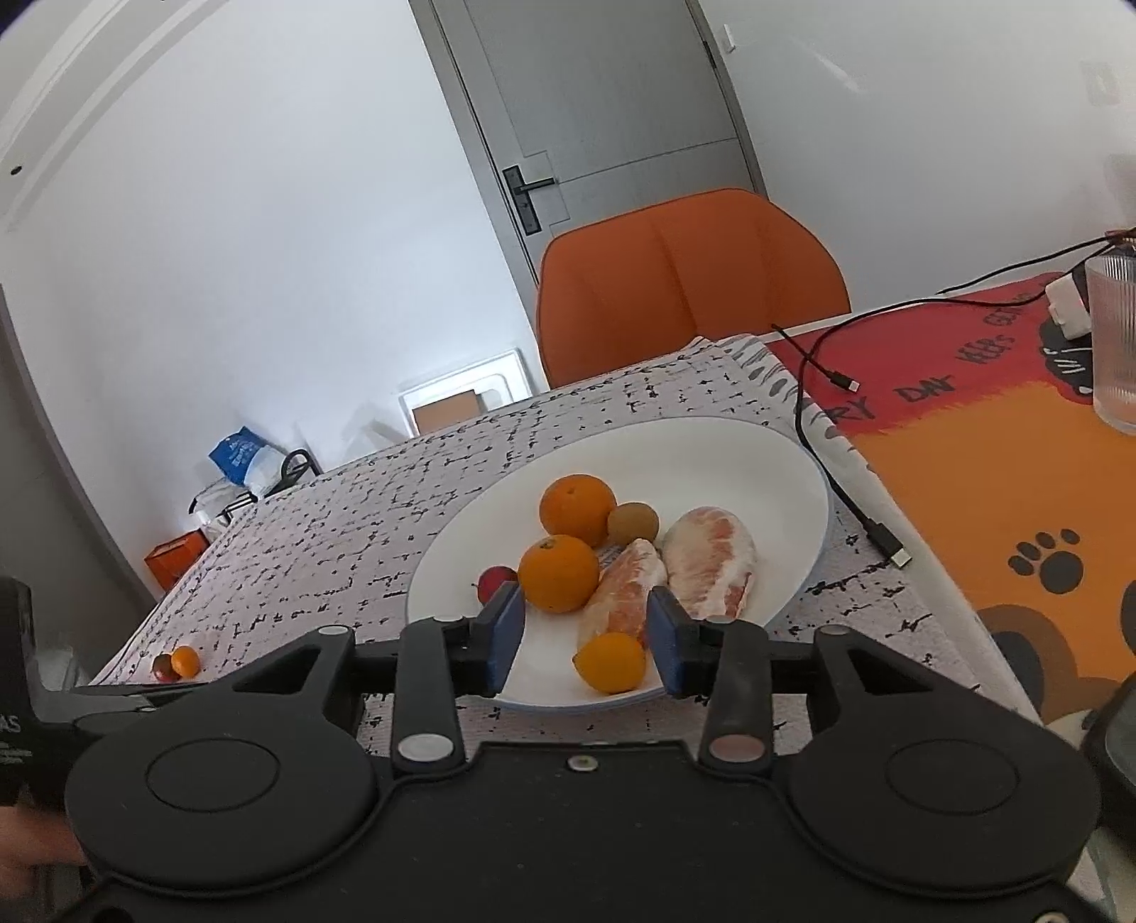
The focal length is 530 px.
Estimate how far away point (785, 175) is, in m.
1.320
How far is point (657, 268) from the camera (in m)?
0.781
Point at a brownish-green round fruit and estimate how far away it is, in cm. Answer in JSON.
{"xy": [632, 524], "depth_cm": 26.6}
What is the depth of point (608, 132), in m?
1.439
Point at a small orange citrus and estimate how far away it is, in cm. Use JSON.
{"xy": [613, 662], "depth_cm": 18.8}
